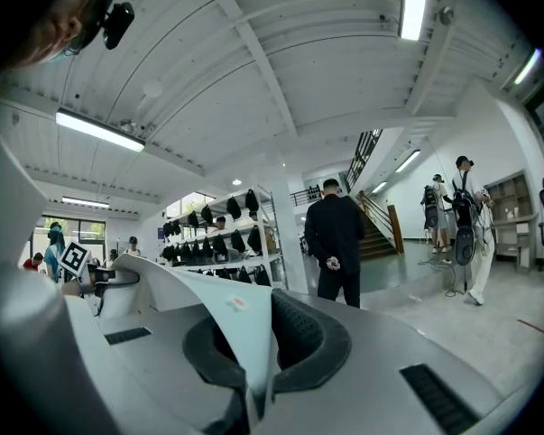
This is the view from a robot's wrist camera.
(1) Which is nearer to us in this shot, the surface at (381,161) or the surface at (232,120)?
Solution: surface at (232,120)
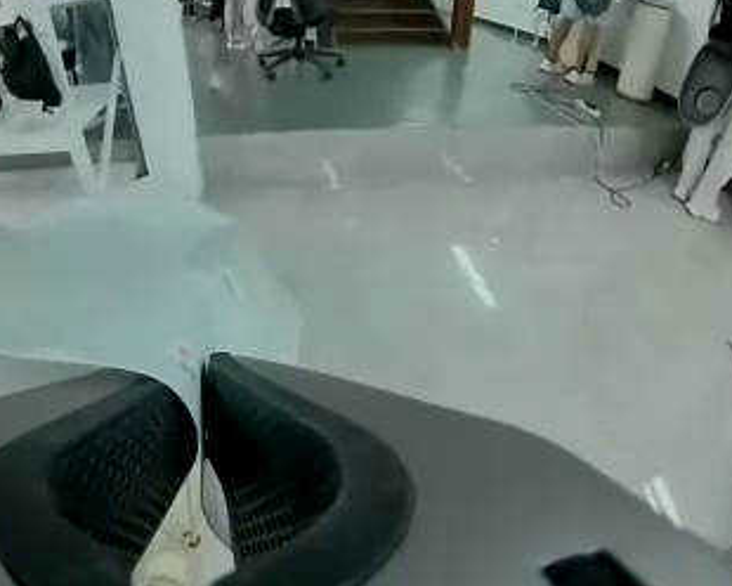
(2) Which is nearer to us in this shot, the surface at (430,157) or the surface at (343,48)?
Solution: surface at (430,157)
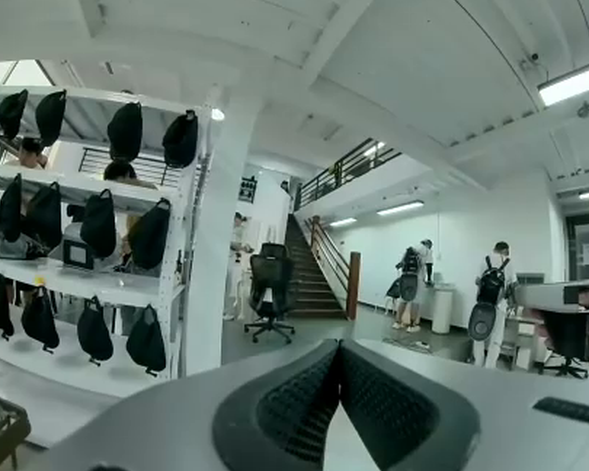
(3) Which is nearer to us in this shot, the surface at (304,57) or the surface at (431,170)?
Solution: surface at (304,57)
